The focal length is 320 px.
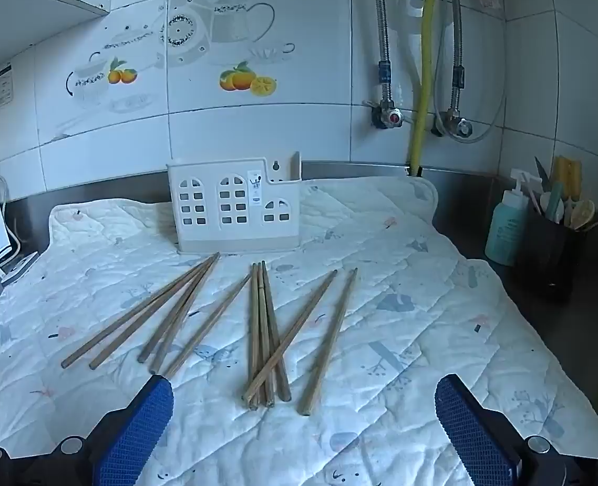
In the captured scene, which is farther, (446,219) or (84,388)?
(446,219)

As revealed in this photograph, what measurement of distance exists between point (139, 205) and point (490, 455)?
0.612 metres

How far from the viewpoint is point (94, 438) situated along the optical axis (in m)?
0.059

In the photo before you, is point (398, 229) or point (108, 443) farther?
point (398, 229)

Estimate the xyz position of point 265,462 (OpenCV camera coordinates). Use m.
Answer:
(-0.023, 0.144, 0.178)

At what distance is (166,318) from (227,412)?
5.83 inches

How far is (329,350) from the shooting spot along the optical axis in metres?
0.279

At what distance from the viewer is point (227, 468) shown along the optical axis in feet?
0.563

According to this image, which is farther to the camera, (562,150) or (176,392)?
(562,150)

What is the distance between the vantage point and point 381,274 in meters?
0.417

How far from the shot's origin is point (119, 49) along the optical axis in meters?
0.471

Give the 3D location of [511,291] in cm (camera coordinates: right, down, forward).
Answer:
(30.4, 6.0, 38.9)

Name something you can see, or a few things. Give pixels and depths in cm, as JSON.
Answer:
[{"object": "chopsticks", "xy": [266, 334], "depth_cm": 30.0}, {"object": "holder", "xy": [234, 206], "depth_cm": 45.7}, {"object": "teal bottle", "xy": [505, 229], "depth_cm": 45.2}]

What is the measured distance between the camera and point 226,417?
8.41 inches

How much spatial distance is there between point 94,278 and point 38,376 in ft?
0.677

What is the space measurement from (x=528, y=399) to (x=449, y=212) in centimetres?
45.1

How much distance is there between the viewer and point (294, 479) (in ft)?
0.543

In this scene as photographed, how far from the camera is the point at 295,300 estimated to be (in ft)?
1.195
